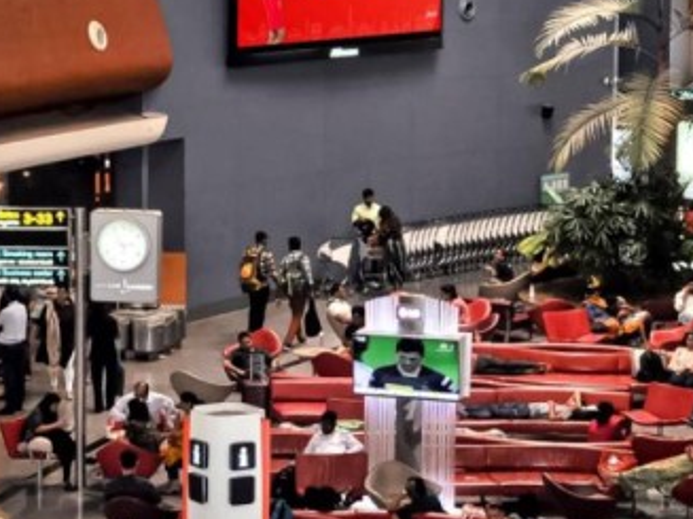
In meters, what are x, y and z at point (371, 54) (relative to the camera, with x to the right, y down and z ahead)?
(0.35, -2.81, 33.17)

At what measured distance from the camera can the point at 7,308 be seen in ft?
81.3

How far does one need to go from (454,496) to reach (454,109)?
48.7 ft

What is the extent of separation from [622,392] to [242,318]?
825 centimetres

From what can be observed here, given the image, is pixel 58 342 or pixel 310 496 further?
pixel 58 342

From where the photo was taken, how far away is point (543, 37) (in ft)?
118

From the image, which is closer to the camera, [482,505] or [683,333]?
[482,505]

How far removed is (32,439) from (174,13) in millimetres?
9631

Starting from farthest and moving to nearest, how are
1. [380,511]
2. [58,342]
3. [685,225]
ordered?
[685,225], [58,342], [380,511]

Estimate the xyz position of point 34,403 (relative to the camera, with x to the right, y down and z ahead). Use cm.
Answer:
(-325, 150, 2539)

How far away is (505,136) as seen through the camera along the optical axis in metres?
36.0

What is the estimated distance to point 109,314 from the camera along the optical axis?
25.0 meters

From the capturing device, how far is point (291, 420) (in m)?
23.1

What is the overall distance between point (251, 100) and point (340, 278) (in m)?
2.64

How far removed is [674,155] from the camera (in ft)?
113

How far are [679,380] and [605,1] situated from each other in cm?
977

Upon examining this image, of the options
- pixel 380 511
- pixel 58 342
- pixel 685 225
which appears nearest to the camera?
pixel 380 511

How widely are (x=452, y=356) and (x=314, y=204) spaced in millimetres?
12964

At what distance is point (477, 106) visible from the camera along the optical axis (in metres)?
35.3

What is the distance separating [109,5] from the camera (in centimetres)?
2686

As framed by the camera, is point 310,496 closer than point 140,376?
Yes

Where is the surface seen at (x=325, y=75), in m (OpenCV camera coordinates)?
(-0.28, -2.47, 32.61)

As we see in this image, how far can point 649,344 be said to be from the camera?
26.5m
